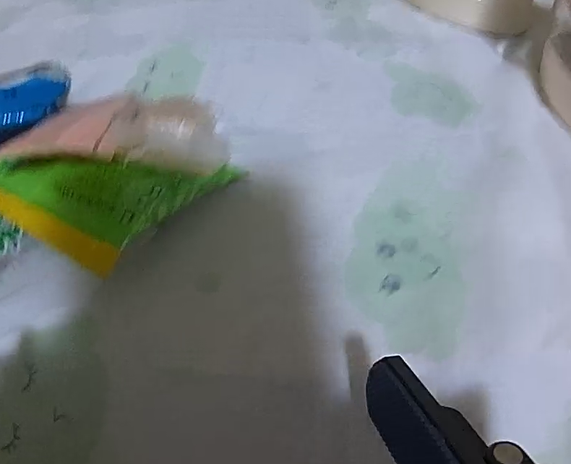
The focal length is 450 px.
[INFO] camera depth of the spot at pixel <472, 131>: 21.2cm
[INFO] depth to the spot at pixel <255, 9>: 29.8cm
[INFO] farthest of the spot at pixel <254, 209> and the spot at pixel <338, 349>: the spot at pixel <254, 209>
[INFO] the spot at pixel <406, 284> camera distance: 15.3cm
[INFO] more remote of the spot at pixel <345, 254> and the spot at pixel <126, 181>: the spot at pixel <345, 254>
